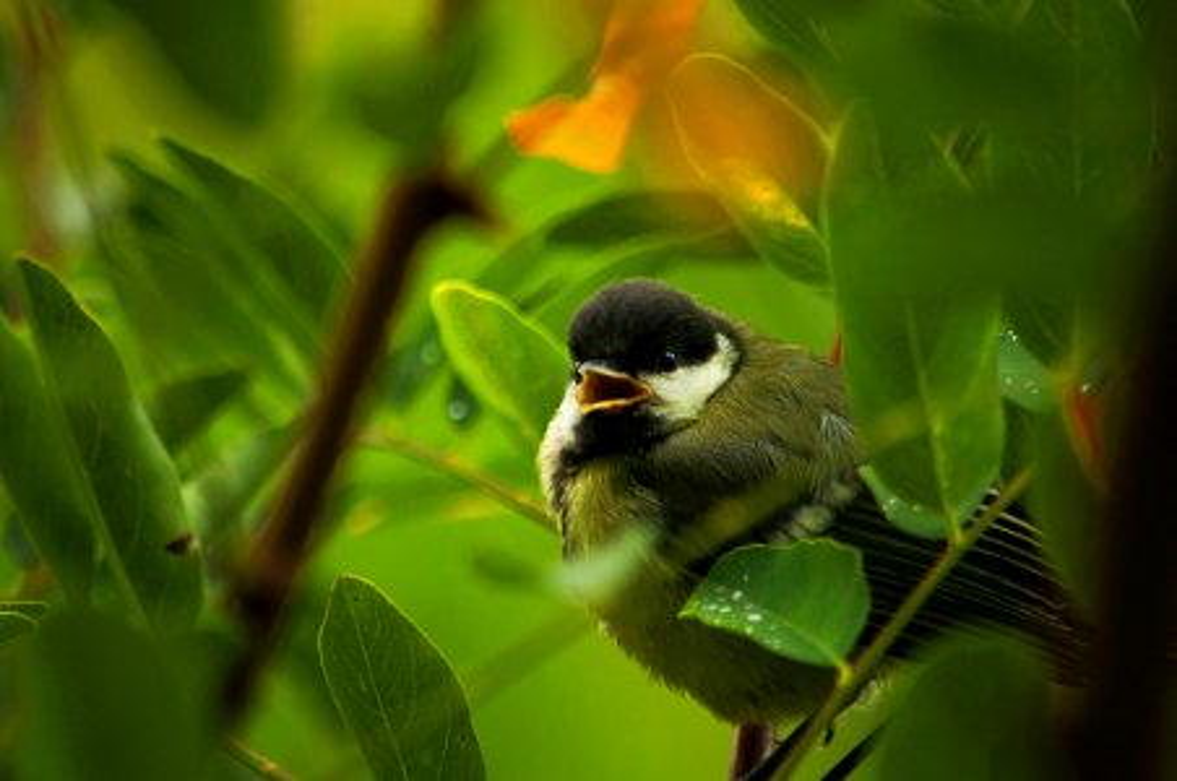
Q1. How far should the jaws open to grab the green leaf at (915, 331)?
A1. about 2.0 cm

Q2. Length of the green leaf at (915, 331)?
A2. about 5.5 cm

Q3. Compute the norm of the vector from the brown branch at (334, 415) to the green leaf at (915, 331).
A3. about 7.6 cm

